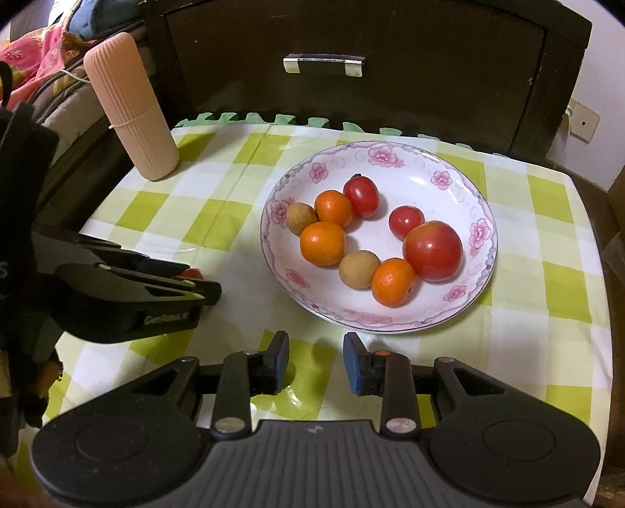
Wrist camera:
If a cursor moved straight across the picture from left to right, would it pass the small brown fruit seen at [356, 269] before the ribbed beige cylinder seen at [113, 66]?
No

To put the red tomato seen at [433, 247] dead centre, is aiming the camera a bit more to the left the correct fix?
No

To switch this shot from landscape to portrait, suppose you rotate it a quarter turn to the left, counterclockwise. Would the small brown fruit seen at [356, 269] then sit above or below the ribbed beige cylinder seen at [113, 66]?
Above

Suppose you tipped the photo onto its side so its top edge faced right. Which of the ribbed beige cylinder seen at [113, 66] or the red tomato seen at [433, 247] would sit nearer the left edge?
The red tomato

